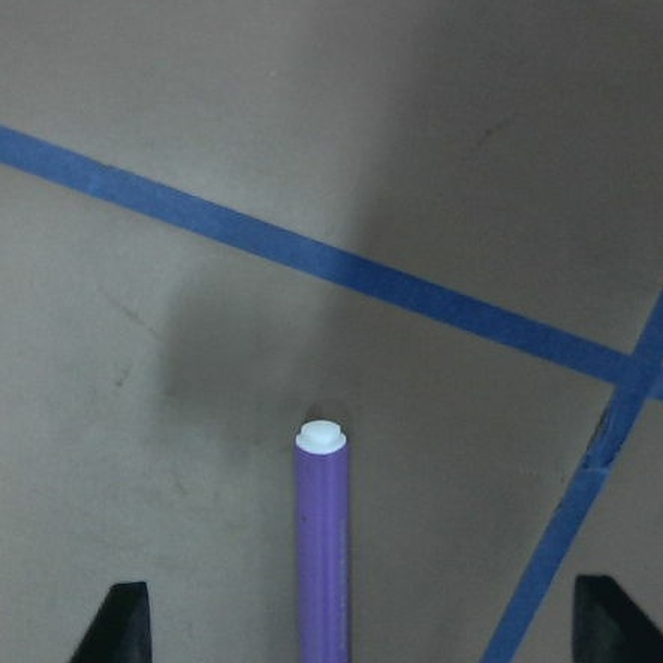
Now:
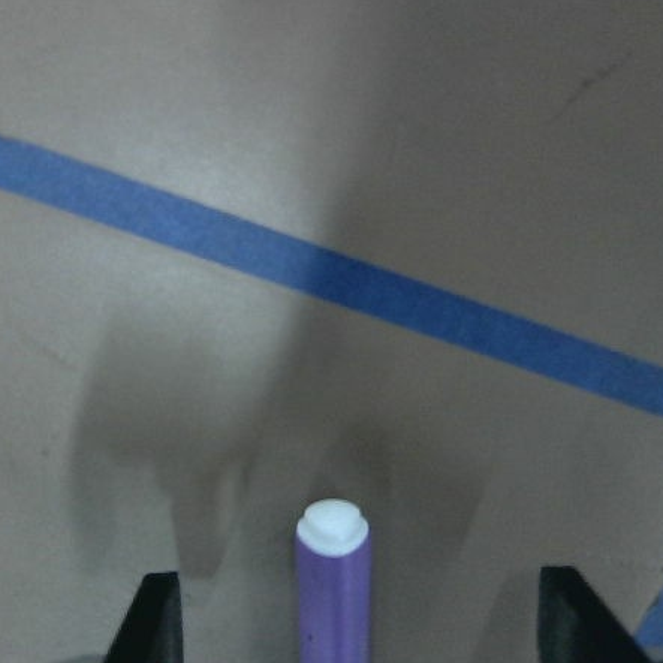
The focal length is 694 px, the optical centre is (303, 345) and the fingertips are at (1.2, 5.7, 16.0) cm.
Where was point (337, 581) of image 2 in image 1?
[323, 475]
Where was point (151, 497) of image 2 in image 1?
[200, 417]
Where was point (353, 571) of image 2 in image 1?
[335, 469]
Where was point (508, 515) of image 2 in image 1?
[447, 436]
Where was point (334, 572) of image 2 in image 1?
[321, 469]
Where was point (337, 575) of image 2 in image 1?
[323, 471]
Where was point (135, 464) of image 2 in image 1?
[186, 393]
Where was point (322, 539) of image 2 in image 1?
[313, 446]
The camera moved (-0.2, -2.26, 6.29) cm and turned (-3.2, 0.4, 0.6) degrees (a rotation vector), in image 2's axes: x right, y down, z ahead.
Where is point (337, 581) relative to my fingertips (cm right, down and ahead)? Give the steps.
Match in image 1: (323, 475)
Lens distortion: small
Corrected for the turn = (323, 475) rotated by (3.2, -0.4, -0.6) degrees = (319, 435)
Disparity in y = 435 - 581 = -146 px
Pixels from centre = 435 - 345 = 90 px
Depth = (focal length * move down - pixels from centre * move ahead) / disparity = (694 * (-2.26) - 90 * 6.29) / (-146) = (-1568.44 - 566.1) / (-146) = -2134.54 / (-146) = 14.6 cm
Right of the camera = (x - centre x) * depth / focal length = (337 - 303) * 14.6 / 694 = 0.7 cm
Down from the camera = (y - centre y) * depth / focal length = (581 - 345) * 14.6 / 694 = 5.0 cm
From the fingertips = (right, down, depth) - fingertips = (0.7, 5.0, 14.6) - (1.2, 5.7, 16.0) = (-0.5, -0.7, -1.4) cm
Between the fingers? yes
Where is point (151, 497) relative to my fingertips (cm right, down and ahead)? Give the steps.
Match in image 1: (200, 417)
Lens distortion: small
Corrected for the turn = (200, 417) rotated by (3.2, -0.4, -0.6) degrees = (196, 379)
Disparity in y = 379 - 497 = -118 px
Pixels from centre = 379 - 345 = 34 px
Depth = (focal length * move down - pixels from centre * move ahead) / disparity = (694 * (-2.26) - 34 * 6.29) / (-118) = (-1568.44 - 213.86) / (-118) = -1782.3 / (-118) = 15.1 cm
Right of the camera = (x - centre x) * depth / focal length = (151 - 303) * 15.1 / 694 = -3.3 cm
Down from the camera = (y - centre y) * depth / focal length = (497 - 345) * 15.1 / 694 = 3.3 cm
From the fingertips = (right, down, depth) - fingertips = (-3.3, 3.3, 15.1) - (1.2, 5.7, 16.0) = (-4.5, -2.4, -0.9) cm
Between the fingers? no
